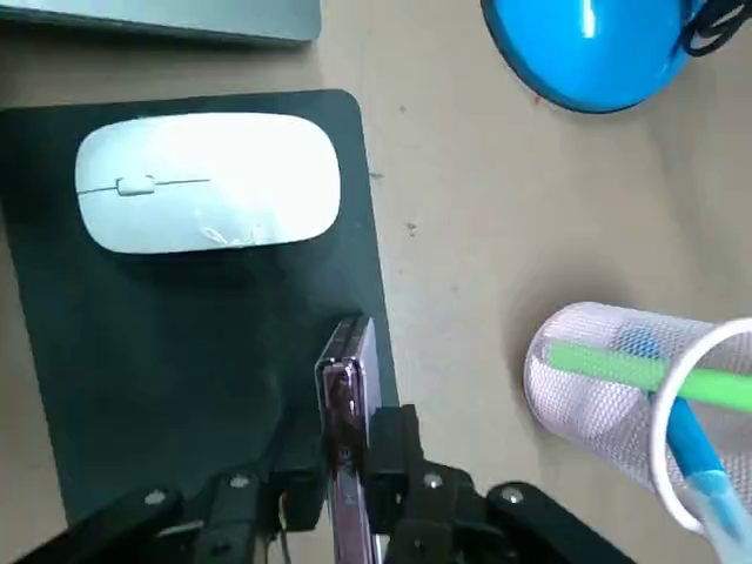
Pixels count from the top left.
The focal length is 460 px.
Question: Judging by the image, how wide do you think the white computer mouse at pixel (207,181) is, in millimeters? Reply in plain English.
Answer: The real-world width of the white computer mouse at pixel (207,181) is close to 56 millimeters.

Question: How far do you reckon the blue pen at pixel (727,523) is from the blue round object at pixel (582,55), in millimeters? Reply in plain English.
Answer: The blue pen at pixel (727,523) and the blue round object at pixel (582,55) are 226 millimeters apart.

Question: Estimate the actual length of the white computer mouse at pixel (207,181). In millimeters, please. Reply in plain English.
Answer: Lengthwise, the white computer mouse at pixel (207,181) comes in at around 110 millimeters.

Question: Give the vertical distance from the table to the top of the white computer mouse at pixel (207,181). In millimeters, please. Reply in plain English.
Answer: The top of the white computer mouse at pixel (207,181) is 27 millimeters above the table.

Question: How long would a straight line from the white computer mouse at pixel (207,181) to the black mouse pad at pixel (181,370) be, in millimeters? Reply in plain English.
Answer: A straight line from the white computer mouse at pixel (207,181) to the black mouse pad at pixel (181,370) would be 91 millimeters long.

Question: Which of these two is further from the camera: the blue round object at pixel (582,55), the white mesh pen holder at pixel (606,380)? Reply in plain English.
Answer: When the blue round object at pixel (582,55) and the white mesh pen holder at pixel (606,380) are compared by camera distance, the farther is the blue round object.

